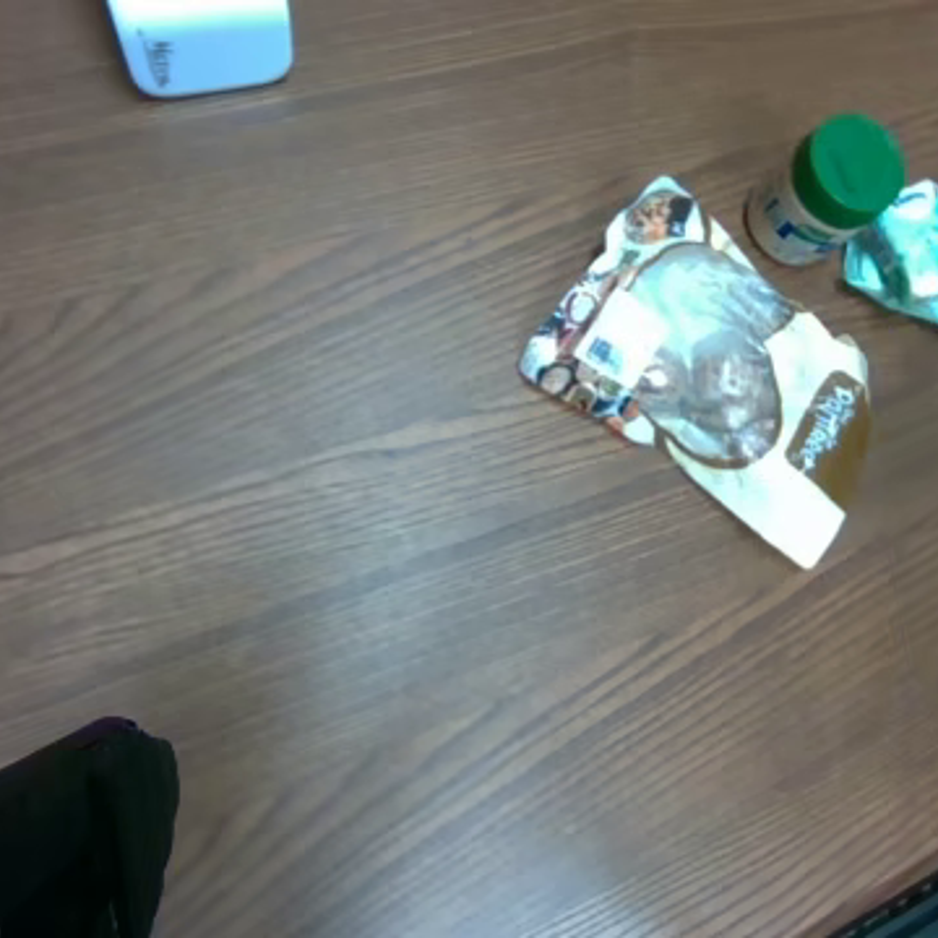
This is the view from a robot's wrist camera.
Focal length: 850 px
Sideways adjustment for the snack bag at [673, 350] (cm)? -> Right 6.9 centimeters.
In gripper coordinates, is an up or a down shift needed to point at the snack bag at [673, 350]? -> Down.
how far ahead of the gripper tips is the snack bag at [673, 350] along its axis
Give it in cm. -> 41.5 centimeters.
